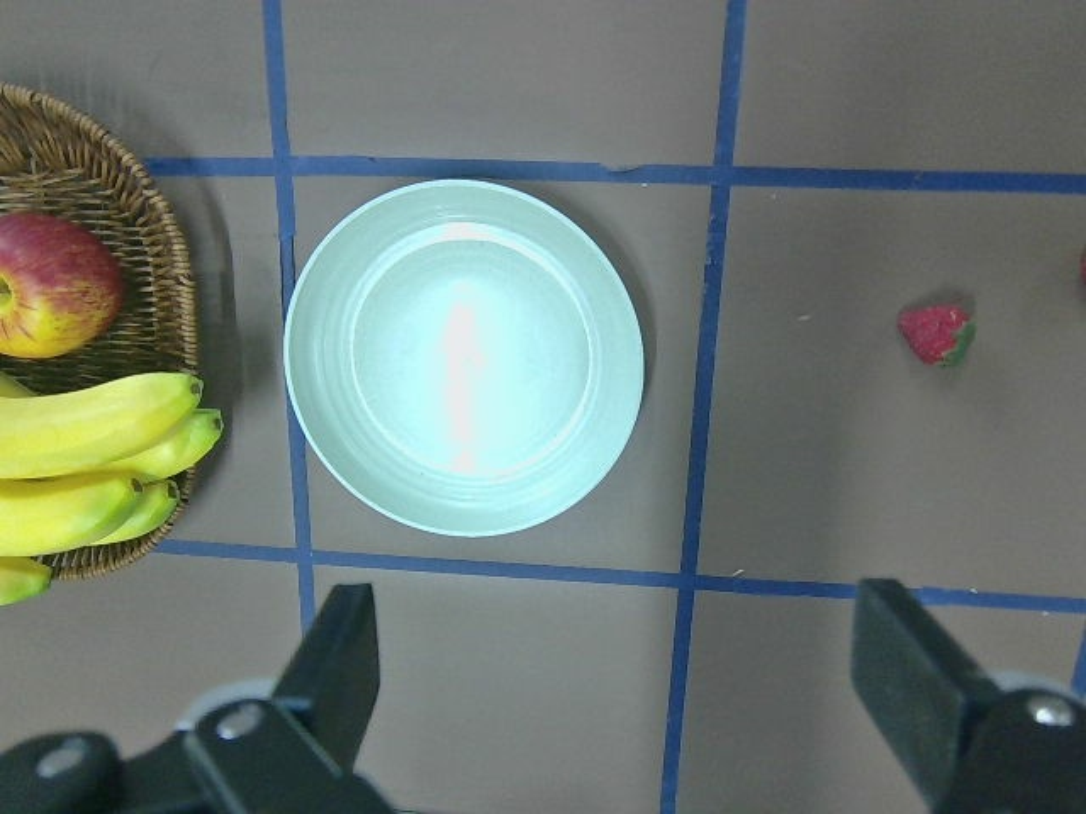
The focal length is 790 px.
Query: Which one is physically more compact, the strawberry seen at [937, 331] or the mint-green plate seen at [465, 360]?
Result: the strawberry
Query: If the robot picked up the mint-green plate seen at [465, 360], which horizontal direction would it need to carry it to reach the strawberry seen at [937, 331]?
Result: right
